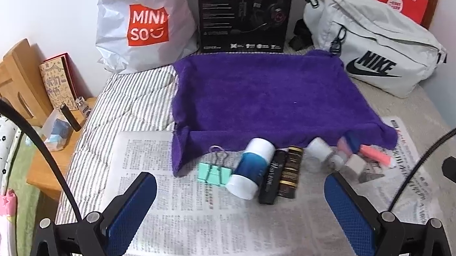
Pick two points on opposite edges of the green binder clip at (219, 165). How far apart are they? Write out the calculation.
Actual span ≈ 3.6 cm
Edge pixels: (204, 162), (231, 169)
Span in pixels = √((231 − 204)² + (169 − 162)²) = 28 px
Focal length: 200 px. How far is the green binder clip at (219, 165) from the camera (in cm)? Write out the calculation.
Depth = focal length × actual span ÷ span in pixels = 200 × 3.6 ÷ 28 = 25.7 cm
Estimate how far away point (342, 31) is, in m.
0.368
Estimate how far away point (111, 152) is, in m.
0.270
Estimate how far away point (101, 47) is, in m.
0.358
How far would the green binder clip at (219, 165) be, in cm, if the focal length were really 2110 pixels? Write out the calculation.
Depth = focal length × actual span ÷ span in pixels = 2110 × 3.6 ÷ 28 = 271.3 cm
